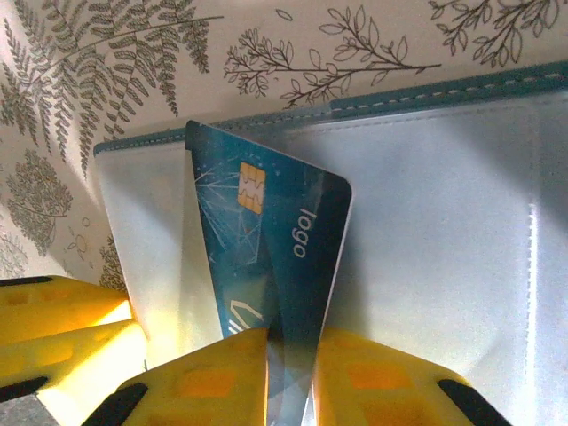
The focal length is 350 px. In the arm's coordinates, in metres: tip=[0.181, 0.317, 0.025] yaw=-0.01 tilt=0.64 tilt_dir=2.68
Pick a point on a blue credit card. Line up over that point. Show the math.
Blue credit card: pixel (271, 240)
Where the gripper would land: (293, 342)
Offset right in the picture: about -0.005 m
Offset up in the picture: about 0.028 m
Picture right, in the arm's axes = (cos(yaw), sin(yaw)) = (cos(-0.01), sin(-0.01)) = (1.000, -0.010)
Picture up, in the arm's axes = (-sin(yaw), cos(yaw)) = (0.010, 1.000)
Move = offset right * picture right + offset up * picture up = -0.005 * (1.000, -0.010) + 0.028 * (0.010, 1.000) = (-0.005, 0.028) m
New position = tip + move = (0.181, 0.317) + (-0.005, 0.028) = (0.176, 0.345) m
Distance to move = sqrt((-0.005)^2 + 0.028^2) = 0.028 m
Lined up before moving (within 0.02 m)? 0.028 >= 0.02, so no
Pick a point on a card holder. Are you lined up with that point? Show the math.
Card holder: pixel (444, 213)
Where the gripper would land: (293, 342)
Offset right in the picture: about 0.035 m
Offset up in the picture: about 0.037 m
Picture right, in the arm's axes = (cos(yaw), sin(yaw)) = (cos(-0.01), sin(-0.01)) = (1.000, -0.010)
Picture up, in the arm's axes = (-sin(yaw), cos(yaw)) = (0.010, 1.000)
Move = offset right * picture right + offset up * picture up = 0.035 * (1.000, -0.010) + 0.037 * (0.010, 1.000) = (0.035, 0.037) m
New position = tip + move = (0.181, 0.317) + (0.035, 0.037) = (0.216, 0.354) m
Distance to move = sqrt(0.035^2 + 0.037^2) = 0.051 m
Lined up (within 0.02 m)? 0.051 >= 0.02, so no
